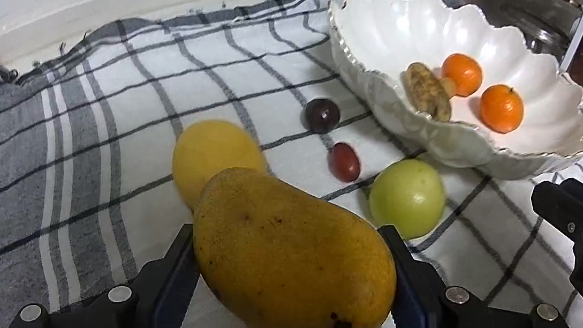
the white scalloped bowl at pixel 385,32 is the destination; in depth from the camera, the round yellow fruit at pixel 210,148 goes farther
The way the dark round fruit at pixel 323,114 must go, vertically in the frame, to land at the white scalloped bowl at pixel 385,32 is up.
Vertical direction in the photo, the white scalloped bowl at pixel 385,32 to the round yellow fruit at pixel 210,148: down.
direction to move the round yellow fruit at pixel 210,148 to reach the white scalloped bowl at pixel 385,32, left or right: right
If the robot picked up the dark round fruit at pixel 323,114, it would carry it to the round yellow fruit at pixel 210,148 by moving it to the left in the frame.
